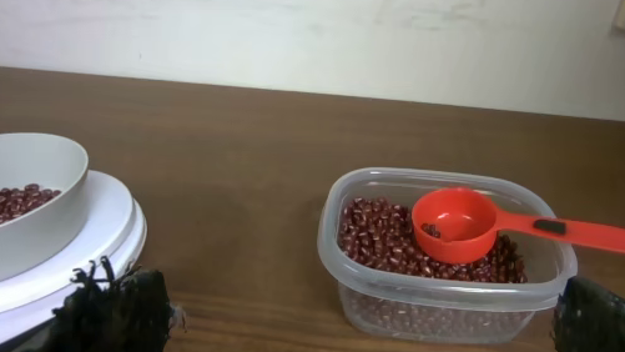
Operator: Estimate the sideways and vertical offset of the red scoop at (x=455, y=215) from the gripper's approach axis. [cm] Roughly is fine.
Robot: 6 centimeters right and 10 centimeters down.
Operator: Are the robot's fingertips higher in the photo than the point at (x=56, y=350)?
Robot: Yes.
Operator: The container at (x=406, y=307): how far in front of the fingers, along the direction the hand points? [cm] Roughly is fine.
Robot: Approx. 11 centimeters.
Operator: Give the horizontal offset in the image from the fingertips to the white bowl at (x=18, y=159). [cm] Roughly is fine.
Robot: 26 centimeters left.
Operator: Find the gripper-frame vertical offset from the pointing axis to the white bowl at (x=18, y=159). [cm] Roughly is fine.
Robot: 6 centimeters down.
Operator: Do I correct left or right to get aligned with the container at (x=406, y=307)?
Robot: Right.
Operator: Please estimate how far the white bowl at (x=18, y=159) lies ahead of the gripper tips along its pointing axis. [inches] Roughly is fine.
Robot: Approx. 8 inches.
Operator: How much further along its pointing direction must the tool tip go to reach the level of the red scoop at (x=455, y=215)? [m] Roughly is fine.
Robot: Approx. 0.18 meters.
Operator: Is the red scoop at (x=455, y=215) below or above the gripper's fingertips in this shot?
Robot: Above.
